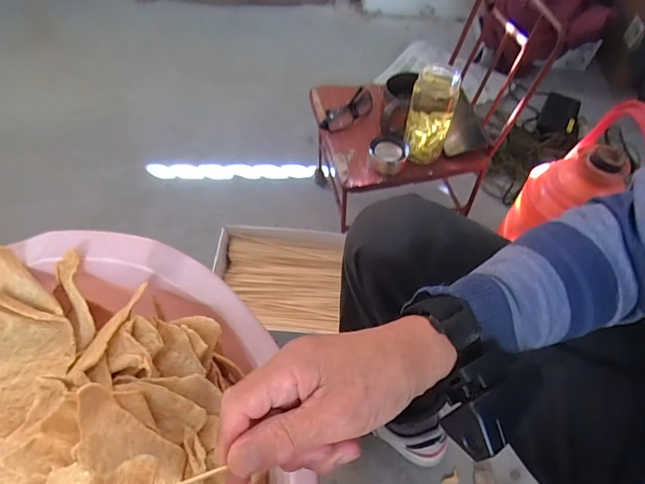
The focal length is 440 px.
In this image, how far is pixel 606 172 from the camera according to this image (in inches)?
24.13

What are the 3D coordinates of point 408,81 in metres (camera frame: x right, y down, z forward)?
(0.160, -0.298, 0.811)

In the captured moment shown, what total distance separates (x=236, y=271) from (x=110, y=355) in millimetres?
486

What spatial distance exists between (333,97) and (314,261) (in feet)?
1.040

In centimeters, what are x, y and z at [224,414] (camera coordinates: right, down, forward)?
(-5.2, 9.3, 23.5)

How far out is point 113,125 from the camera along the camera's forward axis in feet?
3.634

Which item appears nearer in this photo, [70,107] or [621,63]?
[70,107]

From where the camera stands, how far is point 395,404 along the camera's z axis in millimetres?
245

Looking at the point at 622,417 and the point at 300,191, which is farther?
the point at 300,191

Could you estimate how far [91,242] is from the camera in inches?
14.16

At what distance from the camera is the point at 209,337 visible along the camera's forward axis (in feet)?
1.113

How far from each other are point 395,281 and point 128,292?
24.0 centimetres

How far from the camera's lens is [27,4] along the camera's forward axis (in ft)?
4.086

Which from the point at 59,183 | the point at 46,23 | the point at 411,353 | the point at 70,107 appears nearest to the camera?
the point at 411,353

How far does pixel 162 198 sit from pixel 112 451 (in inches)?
31.40

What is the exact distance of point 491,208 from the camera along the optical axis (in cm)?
103.8

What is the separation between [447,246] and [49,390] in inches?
12.68

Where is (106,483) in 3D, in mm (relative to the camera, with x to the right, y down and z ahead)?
(-102, 114, 207)

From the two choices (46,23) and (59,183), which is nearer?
(59,183)

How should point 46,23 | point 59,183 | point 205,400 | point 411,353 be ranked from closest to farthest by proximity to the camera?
point 411,353 < point 205,400 < point 59,183 < point 46,23

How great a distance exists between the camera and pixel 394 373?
0.247 meters

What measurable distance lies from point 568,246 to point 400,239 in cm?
13.1

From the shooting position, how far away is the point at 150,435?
288 mm
